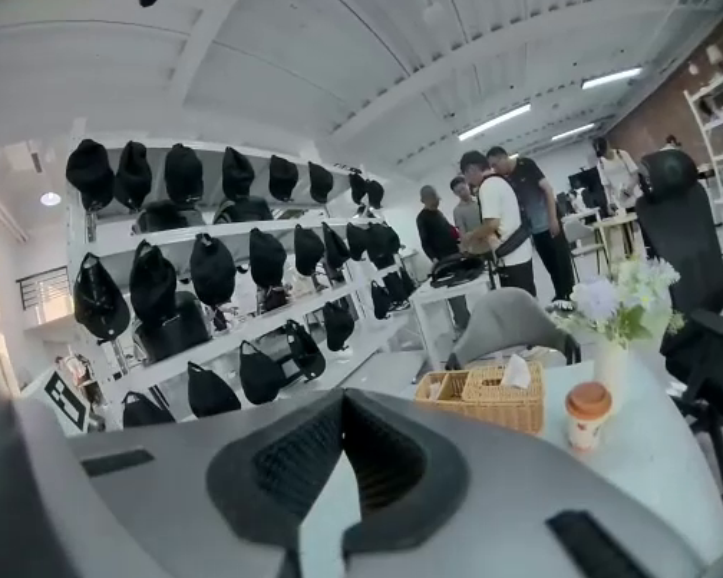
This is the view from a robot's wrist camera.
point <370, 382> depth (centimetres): 175
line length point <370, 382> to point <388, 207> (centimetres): 450
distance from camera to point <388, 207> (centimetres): 520
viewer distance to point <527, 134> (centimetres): 369
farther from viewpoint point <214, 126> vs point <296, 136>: point <296, 136>
